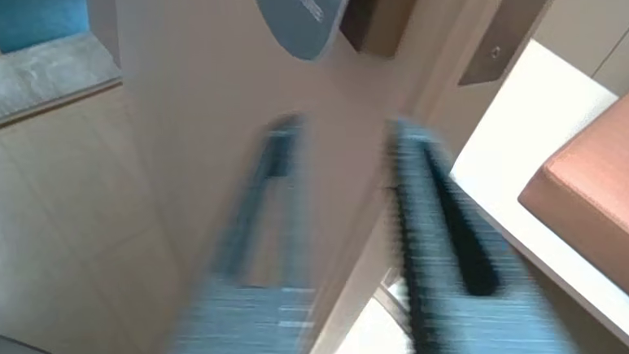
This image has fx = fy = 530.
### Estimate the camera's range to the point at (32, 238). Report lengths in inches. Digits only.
44.4

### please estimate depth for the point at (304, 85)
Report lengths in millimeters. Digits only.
389

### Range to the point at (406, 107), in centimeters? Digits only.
28.5

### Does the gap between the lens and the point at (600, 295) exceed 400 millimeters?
yes

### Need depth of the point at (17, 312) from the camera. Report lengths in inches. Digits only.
40.3

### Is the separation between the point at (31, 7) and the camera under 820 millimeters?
no

